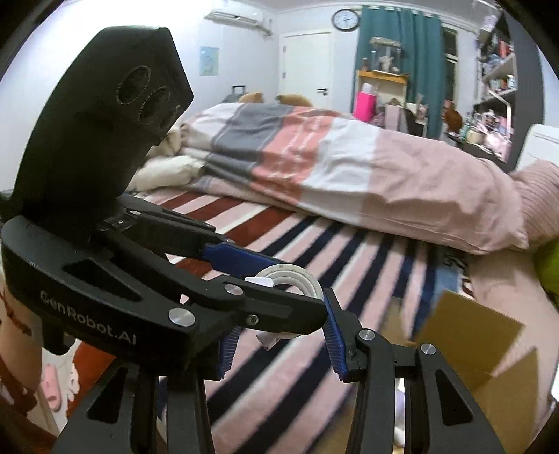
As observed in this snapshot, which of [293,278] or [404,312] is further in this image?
[404,312]

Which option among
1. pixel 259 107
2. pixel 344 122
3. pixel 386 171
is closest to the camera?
pixel 386 171

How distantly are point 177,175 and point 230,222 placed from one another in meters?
0.29

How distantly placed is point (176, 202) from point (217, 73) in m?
2.40

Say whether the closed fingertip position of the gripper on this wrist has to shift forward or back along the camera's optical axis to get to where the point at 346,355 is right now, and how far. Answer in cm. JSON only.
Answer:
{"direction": "back", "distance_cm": 6.0}

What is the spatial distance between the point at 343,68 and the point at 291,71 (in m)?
0.85

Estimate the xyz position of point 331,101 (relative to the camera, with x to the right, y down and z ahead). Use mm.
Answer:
(746, -1941, 2546)

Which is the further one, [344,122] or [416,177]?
[344,122]

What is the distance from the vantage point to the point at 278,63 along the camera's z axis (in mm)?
2582

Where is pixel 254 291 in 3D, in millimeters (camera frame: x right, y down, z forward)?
(-8, 19, 74)

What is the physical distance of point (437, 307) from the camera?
15.7cm

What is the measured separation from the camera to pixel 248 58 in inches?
85.75

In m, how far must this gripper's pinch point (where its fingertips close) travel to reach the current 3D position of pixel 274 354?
0.19

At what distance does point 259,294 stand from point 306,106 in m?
0.80

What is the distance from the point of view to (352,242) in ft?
1.61

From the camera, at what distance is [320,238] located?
1.640 ft

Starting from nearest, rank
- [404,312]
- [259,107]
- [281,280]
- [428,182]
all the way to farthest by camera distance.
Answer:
[281,280]
[404,312]
[428,182]
[259,107]

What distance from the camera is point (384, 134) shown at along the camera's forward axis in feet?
1.77

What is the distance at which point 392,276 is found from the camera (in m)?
0.40

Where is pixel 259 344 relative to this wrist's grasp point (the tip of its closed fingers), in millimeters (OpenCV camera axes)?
(-30, 116, 154)

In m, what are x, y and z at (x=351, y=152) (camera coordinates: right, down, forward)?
(0.189, -0.224, 0.503)

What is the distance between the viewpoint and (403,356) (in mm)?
68

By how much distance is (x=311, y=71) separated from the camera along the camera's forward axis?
2.44m

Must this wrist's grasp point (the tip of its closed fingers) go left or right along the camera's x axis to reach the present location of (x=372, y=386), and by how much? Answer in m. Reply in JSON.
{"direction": "right", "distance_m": 0.029}

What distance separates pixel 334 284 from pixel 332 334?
1.020ft

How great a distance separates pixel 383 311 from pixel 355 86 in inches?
111.19

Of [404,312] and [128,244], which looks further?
[404,312]
